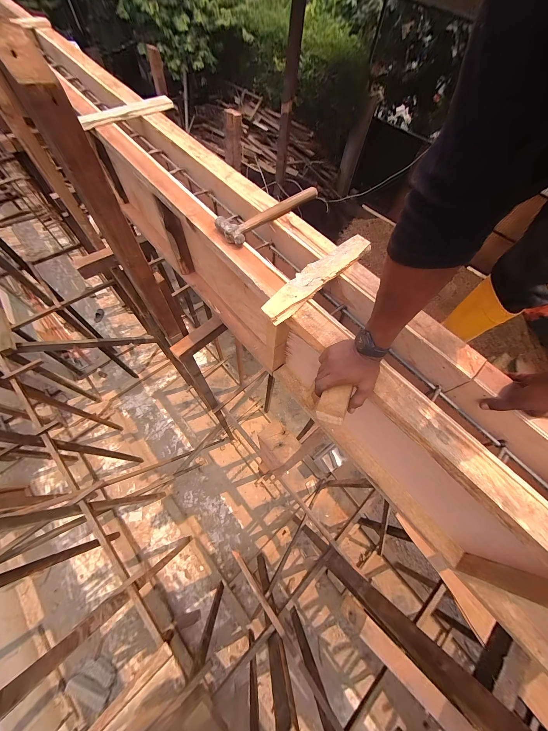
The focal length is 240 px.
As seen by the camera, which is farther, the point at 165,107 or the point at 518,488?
the point at 165,107

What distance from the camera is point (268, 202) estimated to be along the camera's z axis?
67.4 centimetres

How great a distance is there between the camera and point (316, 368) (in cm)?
70.1

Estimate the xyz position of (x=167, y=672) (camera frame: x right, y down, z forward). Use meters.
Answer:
(-0.548, 1.572, 1.219)

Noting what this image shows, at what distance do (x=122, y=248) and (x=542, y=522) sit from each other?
943mm

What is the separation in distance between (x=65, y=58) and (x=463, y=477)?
2.004 meters

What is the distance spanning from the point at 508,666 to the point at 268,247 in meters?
1.216

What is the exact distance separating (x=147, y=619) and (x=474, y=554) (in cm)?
173.1

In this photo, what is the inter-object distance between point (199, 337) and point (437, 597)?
2.169m

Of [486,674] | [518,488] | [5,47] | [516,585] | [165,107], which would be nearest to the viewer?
[5,47]

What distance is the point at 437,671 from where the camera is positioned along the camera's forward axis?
599 millimetres

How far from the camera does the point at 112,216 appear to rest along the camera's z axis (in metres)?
0.483

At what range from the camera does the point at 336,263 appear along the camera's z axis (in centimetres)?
56.4

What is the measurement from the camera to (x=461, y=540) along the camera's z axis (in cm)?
63.0

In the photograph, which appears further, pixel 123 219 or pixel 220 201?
pixel 220 201

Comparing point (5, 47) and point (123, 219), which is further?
point (123, 219)

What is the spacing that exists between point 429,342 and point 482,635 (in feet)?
6.297

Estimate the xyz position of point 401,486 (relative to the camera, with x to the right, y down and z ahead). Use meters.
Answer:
(0.382, 0.361, 0.714)

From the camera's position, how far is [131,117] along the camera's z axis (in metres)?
0.826

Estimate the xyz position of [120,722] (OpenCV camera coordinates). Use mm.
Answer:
(-715, 1658, 1105)

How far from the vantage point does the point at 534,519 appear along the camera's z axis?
0.377 m

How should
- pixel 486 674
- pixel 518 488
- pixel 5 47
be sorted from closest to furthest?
pixel 5 47 → pixel 518 488 → pixel 486 674

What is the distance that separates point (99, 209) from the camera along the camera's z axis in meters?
0.459
